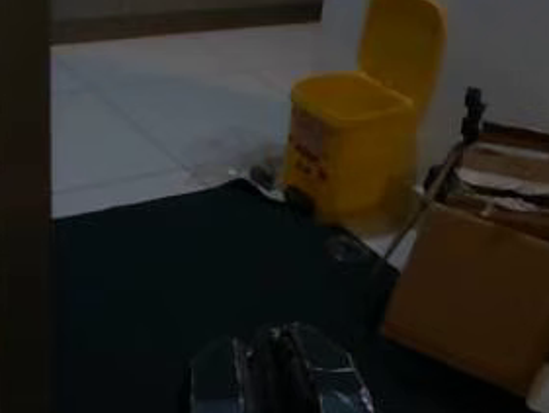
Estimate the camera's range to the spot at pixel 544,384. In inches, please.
47.7 in.
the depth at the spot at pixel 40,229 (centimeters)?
The spot at pixel 40,229 sits about 57.2 cm away.
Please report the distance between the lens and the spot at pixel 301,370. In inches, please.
3.6 in, roughly.
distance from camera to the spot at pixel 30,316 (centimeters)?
It's about 60.3 cm away.
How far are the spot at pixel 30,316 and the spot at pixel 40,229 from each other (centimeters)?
They're about 7.7 cm apart.
